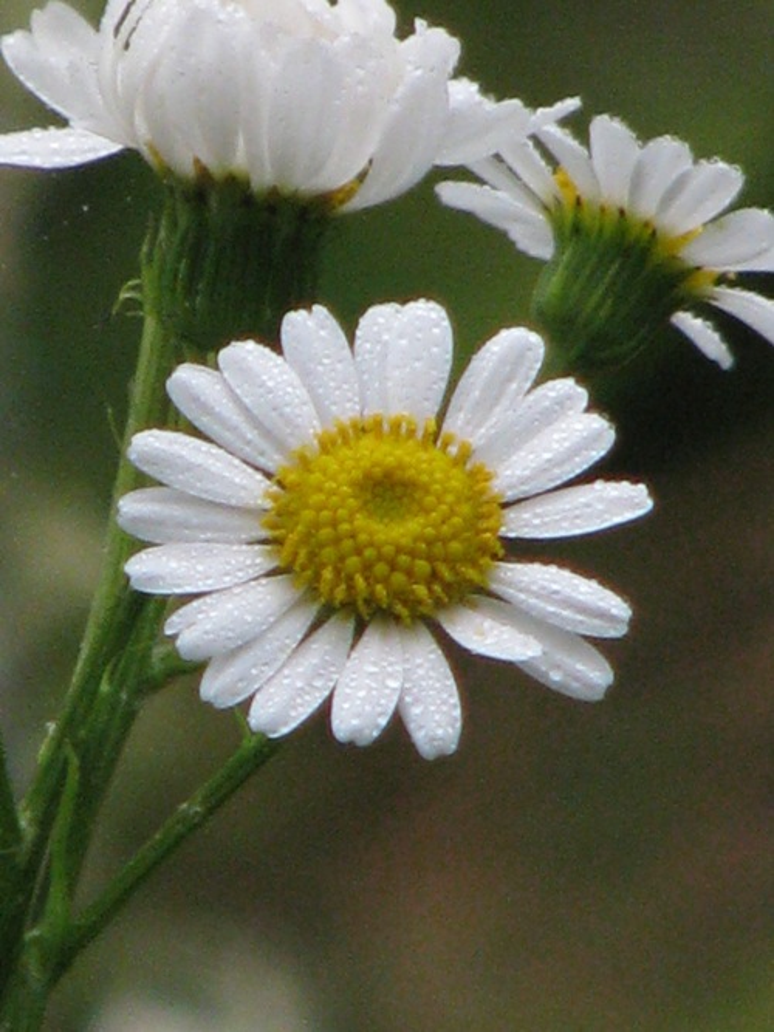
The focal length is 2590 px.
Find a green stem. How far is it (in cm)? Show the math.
Location: (106, 601)
Opposite edges: (36, 865), (161, 327)
Span in the image = √((161 - 36)² + (865 - 327)²) = 552 px
Physical span ≈ 2.4 cm
Distance = focal length · physical span / span in the image = 2590 · 2.4 / 552 = 11.3 cm
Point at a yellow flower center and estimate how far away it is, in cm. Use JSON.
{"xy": [387, 519], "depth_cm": 11.3}
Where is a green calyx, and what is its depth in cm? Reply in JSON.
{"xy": [229, 260], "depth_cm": 11.2}
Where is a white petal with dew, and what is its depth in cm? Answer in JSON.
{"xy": [412, 123], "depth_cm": 10.7}
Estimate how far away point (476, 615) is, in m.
0.11
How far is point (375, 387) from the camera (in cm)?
11.2
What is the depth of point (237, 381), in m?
0.11
